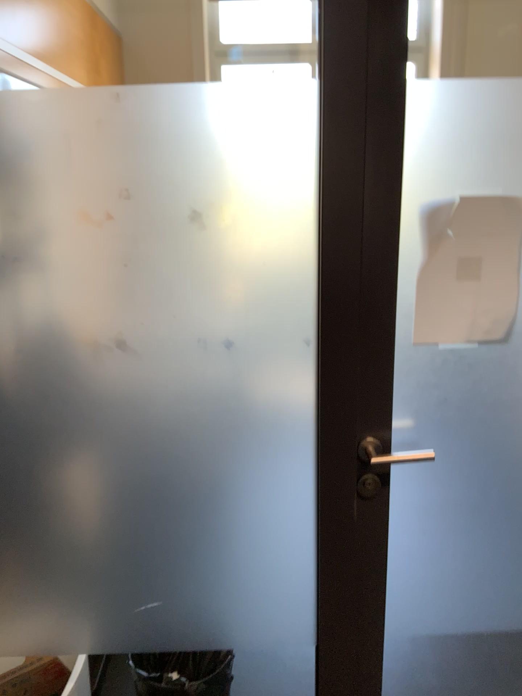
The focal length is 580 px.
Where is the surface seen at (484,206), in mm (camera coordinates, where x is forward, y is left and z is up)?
(1133, -435, 260)

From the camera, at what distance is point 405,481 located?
4.32 feet

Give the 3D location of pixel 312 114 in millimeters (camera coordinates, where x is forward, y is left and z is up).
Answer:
(1075, -97, 417)

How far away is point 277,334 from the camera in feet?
3.87

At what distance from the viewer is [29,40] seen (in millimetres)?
2639

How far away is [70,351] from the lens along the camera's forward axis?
1185 mm

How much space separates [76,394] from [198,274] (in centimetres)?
36

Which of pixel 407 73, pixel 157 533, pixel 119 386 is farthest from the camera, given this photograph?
pixel 157 533

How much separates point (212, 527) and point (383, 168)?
33.2 inches

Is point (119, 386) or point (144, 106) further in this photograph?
point (119, 386)

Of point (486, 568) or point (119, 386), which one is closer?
point (119, 386)

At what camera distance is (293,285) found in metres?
1.15

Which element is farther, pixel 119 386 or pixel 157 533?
pixel 157 533

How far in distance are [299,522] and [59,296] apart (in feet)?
2.33

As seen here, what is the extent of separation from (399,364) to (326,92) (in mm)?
542

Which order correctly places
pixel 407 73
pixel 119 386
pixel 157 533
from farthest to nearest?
pixel 157 533, pixel 119 386, pixel 407 73

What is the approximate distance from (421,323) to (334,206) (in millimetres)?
310

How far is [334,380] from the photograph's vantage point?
1171 mm

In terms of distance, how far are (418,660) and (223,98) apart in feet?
6.04

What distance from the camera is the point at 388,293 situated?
3.85 ft

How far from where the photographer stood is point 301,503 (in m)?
1.29

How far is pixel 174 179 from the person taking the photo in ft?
3.62

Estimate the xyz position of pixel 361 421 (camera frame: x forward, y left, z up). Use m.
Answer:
(1.21, -0.21, -0.17)
